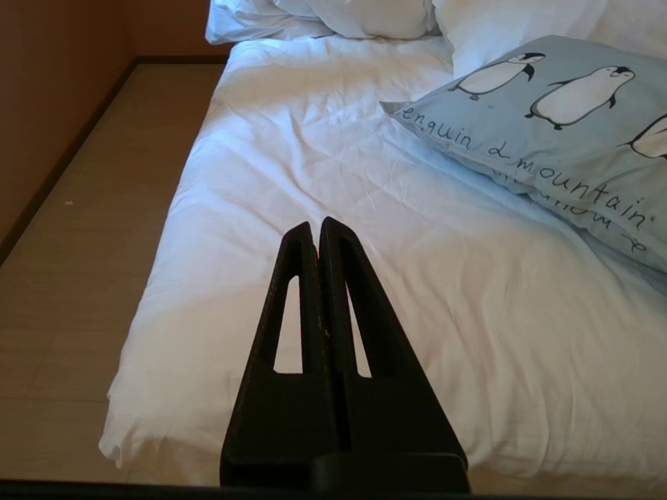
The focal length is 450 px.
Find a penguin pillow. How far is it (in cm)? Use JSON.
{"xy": [583, 120], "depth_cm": 52.9}
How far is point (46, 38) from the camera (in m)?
1.637
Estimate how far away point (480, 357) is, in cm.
45.0
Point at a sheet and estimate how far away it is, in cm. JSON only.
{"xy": [567, 346], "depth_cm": 45.4}
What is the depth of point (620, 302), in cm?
48.6
